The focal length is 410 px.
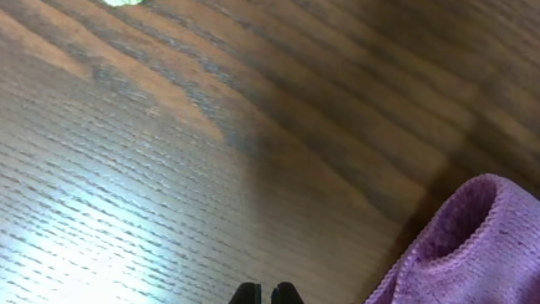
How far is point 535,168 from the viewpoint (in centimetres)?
18.5

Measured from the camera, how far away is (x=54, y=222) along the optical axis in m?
0.163

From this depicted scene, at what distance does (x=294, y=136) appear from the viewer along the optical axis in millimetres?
171

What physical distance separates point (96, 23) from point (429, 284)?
0.168 m

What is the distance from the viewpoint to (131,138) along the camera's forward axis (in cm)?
16.4

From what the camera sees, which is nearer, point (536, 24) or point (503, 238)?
point (503, 238)

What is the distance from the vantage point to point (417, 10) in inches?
6.79

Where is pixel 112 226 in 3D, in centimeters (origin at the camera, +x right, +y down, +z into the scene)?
(-6.6, 3.1, 16.6)

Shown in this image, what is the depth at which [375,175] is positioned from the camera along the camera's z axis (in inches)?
6.95

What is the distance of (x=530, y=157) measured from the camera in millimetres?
184

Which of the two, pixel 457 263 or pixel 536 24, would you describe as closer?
pixel 457 263

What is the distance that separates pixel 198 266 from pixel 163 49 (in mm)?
91

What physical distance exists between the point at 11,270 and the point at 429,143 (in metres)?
0.185

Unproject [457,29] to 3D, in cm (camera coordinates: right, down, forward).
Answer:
(8.0, -5.3, 17.5)

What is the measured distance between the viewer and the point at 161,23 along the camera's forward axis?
0.161 m

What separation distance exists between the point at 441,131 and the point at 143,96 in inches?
5.03

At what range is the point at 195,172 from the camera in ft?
0.552

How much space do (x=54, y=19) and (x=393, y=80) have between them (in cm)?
14.0

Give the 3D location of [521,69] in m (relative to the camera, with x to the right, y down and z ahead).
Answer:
(0.111, -0.037, 0.180)

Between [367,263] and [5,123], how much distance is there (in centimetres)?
16.2

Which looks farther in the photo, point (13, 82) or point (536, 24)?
point (536, 24)
